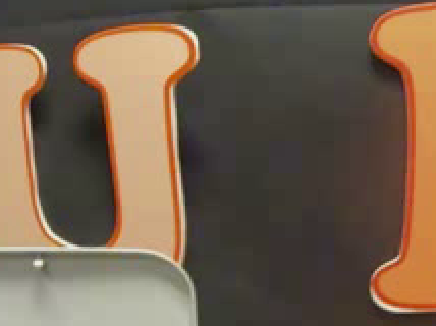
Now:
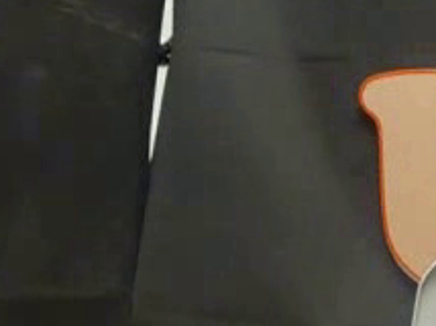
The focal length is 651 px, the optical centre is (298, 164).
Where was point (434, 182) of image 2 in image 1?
[10, 169]
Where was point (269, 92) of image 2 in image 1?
out of view
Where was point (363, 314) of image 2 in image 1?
out of view
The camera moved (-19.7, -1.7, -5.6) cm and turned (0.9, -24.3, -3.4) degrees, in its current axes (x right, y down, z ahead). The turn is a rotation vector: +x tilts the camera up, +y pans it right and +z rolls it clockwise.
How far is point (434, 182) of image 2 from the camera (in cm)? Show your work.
Same point in image 1: (10, 169)
Lens distortion: too large to triangulate
Depth ≈ 83.5 cm
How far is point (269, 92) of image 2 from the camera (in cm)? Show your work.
Same point in image 1: out of view, so can't triangulate
Depth ≈ 95.3 cm
